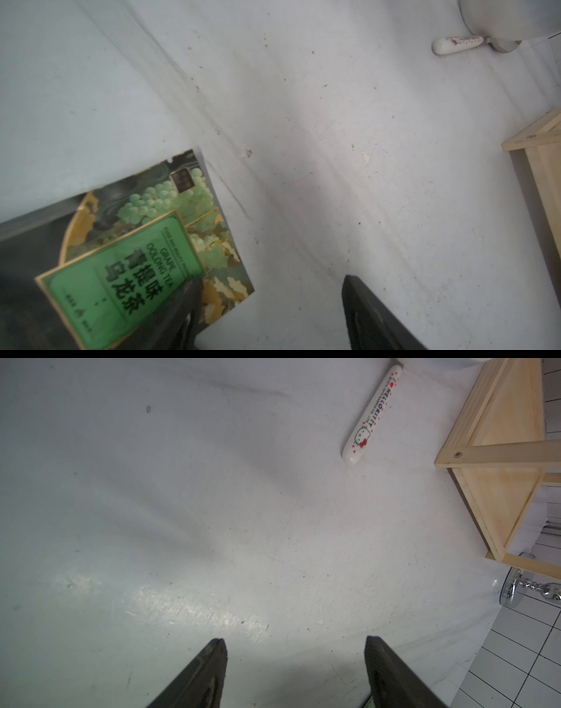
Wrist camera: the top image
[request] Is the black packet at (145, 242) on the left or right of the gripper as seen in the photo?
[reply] Left.
